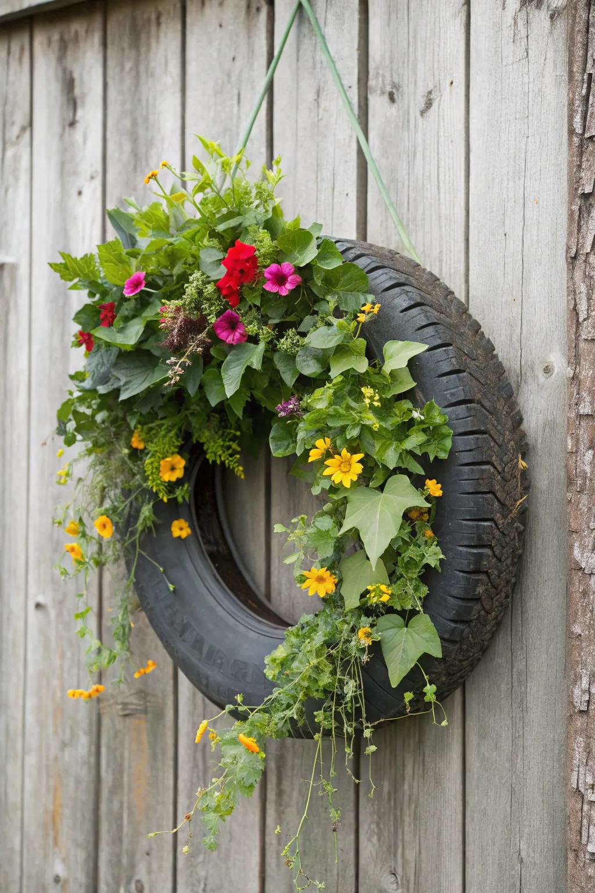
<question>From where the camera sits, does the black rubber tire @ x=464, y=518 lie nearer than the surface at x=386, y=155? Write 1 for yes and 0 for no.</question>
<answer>1</answer>
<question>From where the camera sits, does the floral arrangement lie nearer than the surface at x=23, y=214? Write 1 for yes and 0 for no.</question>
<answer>1</answer>
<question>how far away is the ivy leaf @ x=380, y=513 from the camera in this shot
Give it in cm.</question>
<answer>166cm.</answer>
